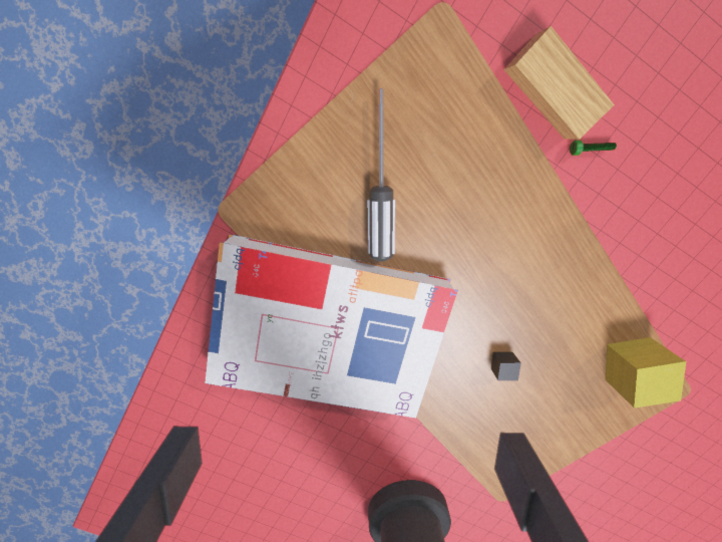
Query: Should the end effector go left or right so it's aligned with the block @ (645, 372)?
Result: right
Query: In the end effector's frame, what displacement reaches the bolt? Use centimeters. A rough figure will do.
Result: 17 cm right, 9 cm up, 21 cm forward
Query: How far does the TCP still need to travel forward to reach the level of the block @ (645, 372)? Use centimeters. A rough figure will do.
Result: roughly 19 cm
Query: What's the horizontal offset of the block @ (559, 84) from the tool tip in this view? Use centimeters. A rough figure will do.
Result: 14 cm right
